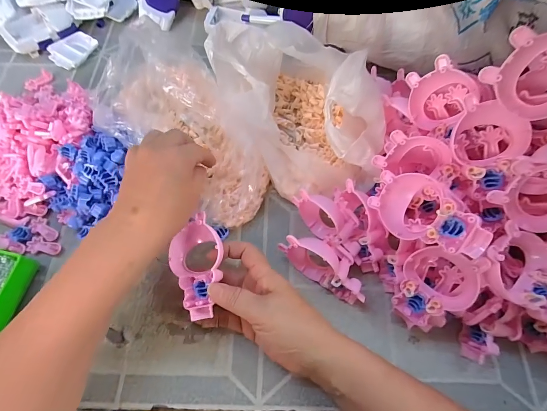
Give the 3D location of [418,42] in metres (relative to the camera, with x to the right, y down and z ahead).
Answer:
(0.195, -0.220, 0.398)

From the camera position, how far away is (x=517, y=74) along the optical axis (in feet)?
0.779

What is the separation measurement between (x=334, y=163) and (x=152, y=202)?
22.0 cm

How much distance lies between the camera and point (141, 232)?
0.251 metres

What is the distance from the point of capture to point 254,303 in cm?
26.2

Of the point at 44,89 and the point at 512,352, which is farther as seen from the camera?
the point at 44,89

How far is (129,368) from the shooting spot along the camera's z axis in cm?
30.3

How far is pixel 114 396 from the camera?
0.294m

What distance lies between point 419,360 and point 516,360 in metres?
0.102

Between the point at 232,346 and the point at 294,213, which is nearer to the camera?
the point at 232,346

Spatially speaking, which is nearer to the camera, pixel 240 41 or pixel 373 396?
pixel 373 396

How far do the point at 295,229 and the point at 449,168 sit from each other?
0.176m

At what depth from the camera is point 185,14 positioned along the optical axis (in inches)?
20.33

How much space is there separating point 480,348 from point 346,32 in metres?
0.413

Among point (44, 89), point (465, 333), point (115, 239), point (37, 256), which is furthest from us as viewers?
point (44, 89)

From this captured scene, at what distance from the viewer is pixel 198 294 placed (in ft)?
0.973

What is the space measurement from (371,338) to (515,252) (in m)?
0.163

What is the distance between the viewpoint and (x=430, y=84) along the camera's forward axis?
0.957 ft

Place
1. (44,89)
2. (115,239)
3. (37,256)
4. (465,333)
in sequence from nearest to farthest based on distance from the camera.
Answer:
1. (115,239)
2. (465,333)
3. (37,256)
4. (44,89)

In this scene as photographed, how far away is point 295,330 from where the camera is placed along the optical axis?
0.829 ft

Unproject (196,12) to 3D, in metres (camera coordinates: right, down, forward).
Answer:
(-0.137, -0.342, 0.523)

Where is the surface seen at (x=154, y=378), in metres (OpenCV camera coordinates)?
(-0.120, 0.176, 0.300)

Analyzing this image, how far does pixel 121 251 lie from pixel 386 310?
27.6 centimetres
